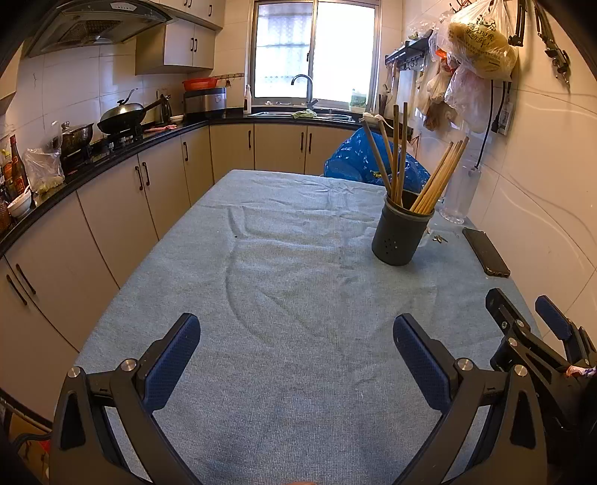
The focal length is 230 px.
**Tell which is farther away: pixel (182, 235) or pixel (111, 196). Return JSON.**
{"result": "pixel (111, 196)"}

**How far is pixel (193, 374) from where the picture was taken, in centimetres? Return JSON.**
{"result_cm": 19.0}

**Tell me if pixel (490, 228) is beyond 25 cm from the camera. Return JSON.**
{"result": true}

**I'm trying to figure out if pixel (285, 60) or pixel (480, 223) is closer to the camera. Which? Return JSON.**
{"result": "pixel (480, 223)"}

**Pixel (249, 85) — depth, in centimetres? Return JSON.**
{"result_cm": 171.6}

**Estimate, in the real 3D scene, the distance from pixel (285, 60) to pixel (249, 85). Use centimetres. Return JSON.**
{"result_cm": 41.4}

